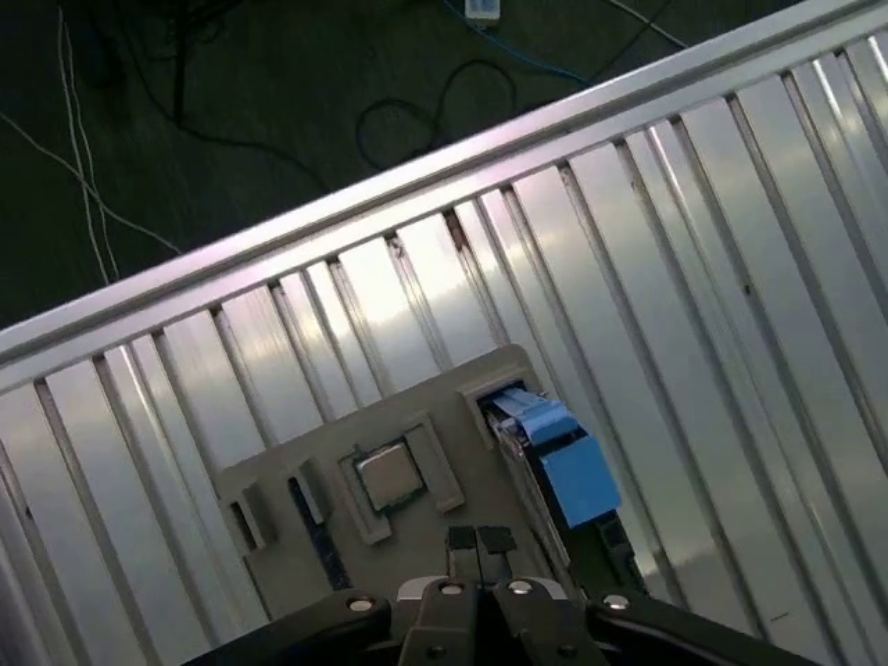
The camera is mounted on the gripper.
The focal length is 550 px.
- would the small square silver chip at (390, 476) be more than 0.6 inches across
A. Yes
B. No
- A
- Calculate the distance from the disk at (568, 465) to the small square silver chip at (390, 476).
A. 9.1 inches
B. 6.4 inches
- B
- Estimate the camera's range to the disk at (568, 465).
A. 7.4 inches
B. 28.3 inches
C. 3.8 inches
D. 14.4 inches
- A
